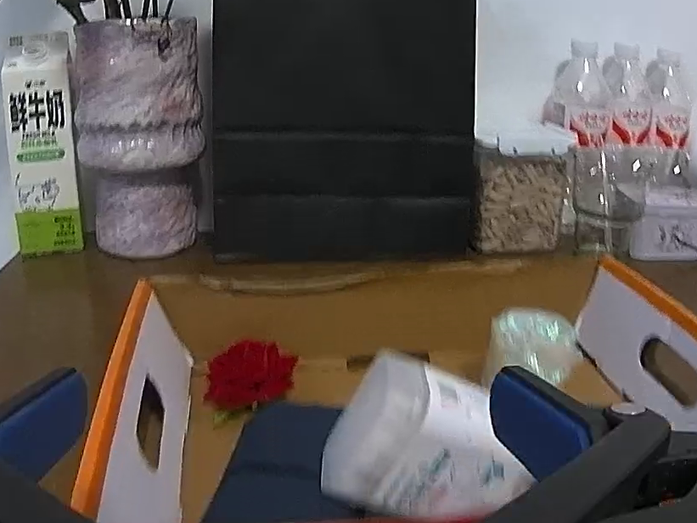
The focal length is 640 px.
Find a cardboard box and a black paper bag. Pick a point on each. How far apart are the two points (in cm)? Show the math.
Cardboard box: pixel (155, 454), depth ≈ 29.3 cm
Black paper bag: pixel (344, 36), depth ≈ 58.5 cm
Offset across the image ≈ 31.1 cm
Depth offset = 58.5 - 29.3 = 29.2 cm
Distance = √(offset across the image² + depth offset²) = √(31.1² + 29.2²) = 42.7 cm
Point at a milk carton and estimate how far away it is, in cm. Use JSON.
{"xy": [37, 113], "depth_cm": 61.8}
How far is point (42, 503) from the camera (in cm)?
6.8
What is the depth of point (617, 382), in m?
0.38
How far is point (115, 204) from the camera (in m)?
0.64
